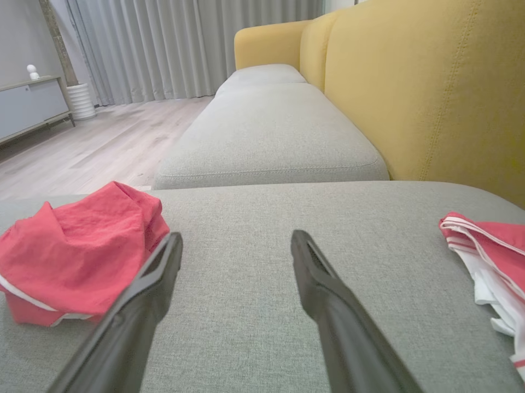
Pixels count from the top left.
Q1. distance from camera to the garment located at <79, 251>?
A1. Around 19.9 cm

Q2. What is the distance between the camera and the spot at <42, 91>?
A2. Around 222.4 cm

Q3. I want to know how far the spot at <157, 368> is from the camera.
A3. Around 18.4 cm

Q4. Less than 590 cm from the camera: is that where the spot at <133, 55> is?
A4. Yes

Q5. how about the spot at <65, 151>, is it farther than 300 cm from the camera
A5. No

